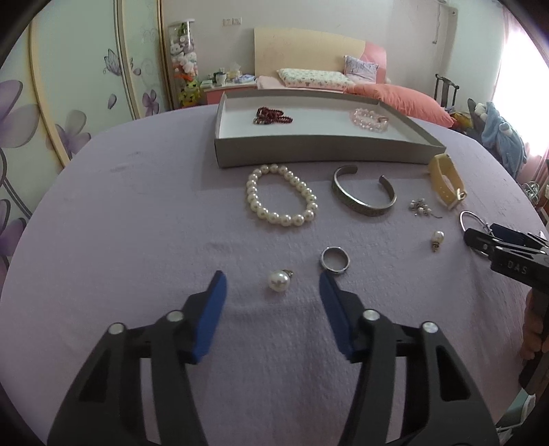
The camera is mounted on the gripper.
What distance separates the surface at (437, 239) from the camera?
I'd say 5.9 in.
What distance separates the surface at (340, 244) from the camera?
I'd say 6.1 in.
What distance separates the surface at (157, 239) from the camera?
I'd say 6.0 in.
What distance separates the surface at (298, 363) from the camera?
I'd say 3.9 in.
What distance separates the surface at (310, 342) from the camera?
I'd say 4.3 in.
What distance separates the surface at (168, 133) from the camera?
I'd say 11.0 in.
